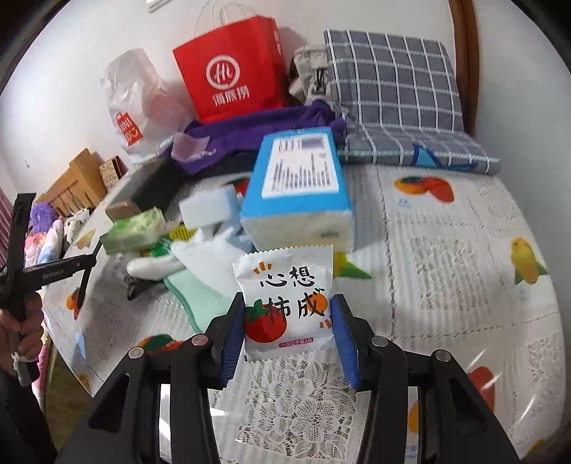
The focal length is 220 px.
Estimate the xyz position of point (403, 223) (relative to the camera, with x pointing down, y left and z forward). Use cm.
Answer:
(-2.0, -11.7, 20.6)

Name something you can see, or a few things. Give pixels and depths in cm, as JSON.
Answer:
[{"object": "orange", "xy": [321, 304], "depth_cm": 11.4}]

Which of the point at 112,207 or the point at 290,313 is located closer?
the point at 290,313

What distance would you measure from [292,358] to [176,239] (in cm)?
16.9

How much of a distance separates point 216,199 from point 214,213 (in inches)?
0.53

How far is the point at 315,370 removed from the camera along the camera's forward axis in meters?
0.14

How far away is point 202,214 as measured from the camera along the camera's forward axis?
0.20 m

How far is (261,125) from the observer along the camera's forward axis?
1.449 ft

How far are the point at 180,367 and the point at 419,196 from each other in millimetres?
271

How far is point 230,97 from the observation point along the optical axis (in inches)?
16.49

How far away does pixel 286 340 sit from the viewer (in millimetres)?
105

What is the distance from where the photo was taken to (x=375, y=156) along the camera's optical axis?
0.866ft

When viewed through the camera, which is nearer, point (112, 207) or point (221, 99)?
point (112, 207)

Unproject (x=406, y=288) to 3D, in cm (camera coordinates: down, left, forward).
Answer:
(3.8, -9.6, 16.2)

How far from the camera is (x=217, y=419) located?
0.390 ft

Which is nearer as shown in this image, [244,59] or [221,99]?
[244,59]

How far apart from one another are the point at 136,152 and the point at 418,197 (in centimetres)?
67.8

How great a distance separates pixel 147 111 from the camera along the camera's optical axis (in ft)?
1.24
